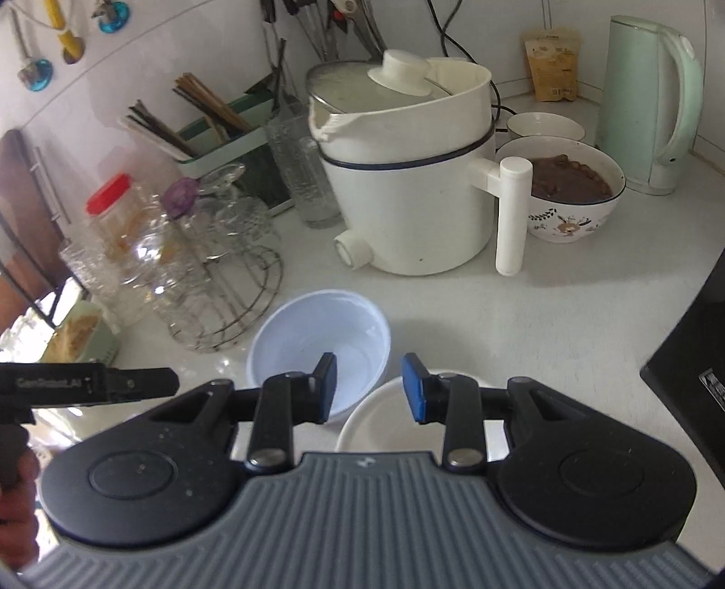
**Question:** How far does the point at (495, 267) lie from the point of view of this shot? Tell me briefly.
**Answer:** 0.322 meters.

**Question:** When you look at this picture and think about how far things are from the camera, which would you say is nearer, the point at (546, 94) or the point at (170, 413)? Tell me briefly.
**Answer:** The point at (170, 413) is closer to the camera.

**Question:** What's the distance from my viewpoint to the point at (615, 65)? Tell me briefly.
**Answer:** The point at (615, 65) sits about 0.286 meters away.

**Question:** Estimate the distance from the camera to the point at (605, 102). Tell me briefly.
**Answer:** Roughly 0.342 meters.

**Question:** Report the depth value at the point at (546, 367). Tell me briefly.
**Answer:** Around 0.238 meters.

**Question:** How far does the camera sit from the point at (585, 32)? Tell me briefly.
**Answer:** The depth is 0.465 meters.

